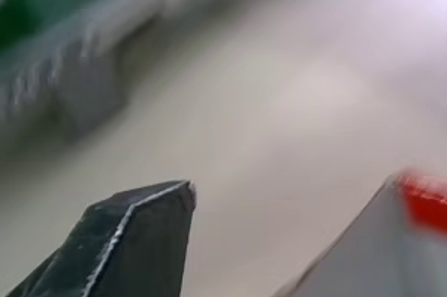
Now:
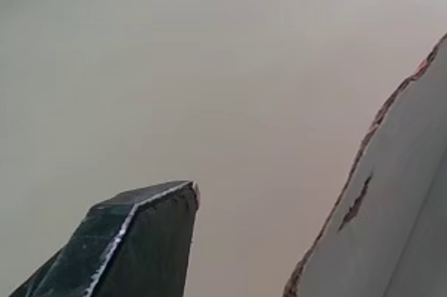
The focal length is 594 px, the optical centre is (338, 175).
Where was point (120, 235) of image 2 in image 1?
on the gripper
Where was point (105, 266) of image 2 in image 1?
on the gripper
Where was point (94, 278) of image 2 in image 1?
on the gripper
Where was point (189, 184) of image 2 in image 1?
on the gripper
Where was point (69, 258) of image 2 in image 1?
on the gripper
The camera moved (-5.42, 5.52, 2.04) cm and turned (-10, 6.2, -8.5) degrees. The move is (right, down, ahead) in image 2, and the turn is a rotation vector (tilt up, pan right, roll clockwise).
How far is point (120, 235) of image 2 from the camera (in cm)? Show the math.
Same point in image 1: it moves with the camera, so can't triangulate
Depth by eye ≈ 6.9 cm
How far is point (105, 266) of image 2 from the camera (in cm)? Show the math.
Same point in image 1: it moves with the camera, so can't triangulate
Depth by eye ≈ 6.5 cm
